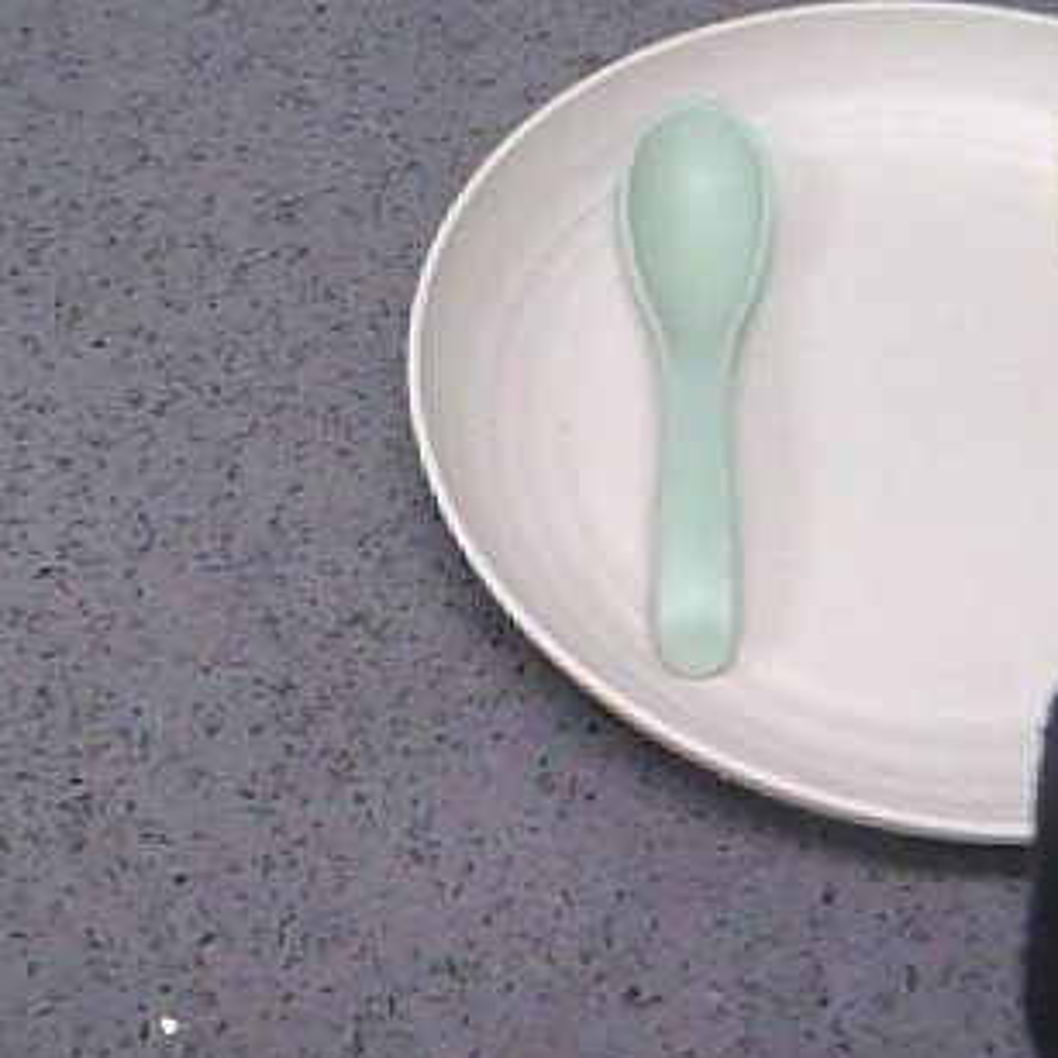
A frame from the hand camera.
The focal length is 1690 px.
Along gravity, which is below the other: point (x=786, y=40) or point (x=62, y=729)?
Point (x=62, y=729).
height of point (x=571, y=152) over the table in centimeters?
2.3 cm.
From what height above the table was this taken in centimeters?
29.4 cm.
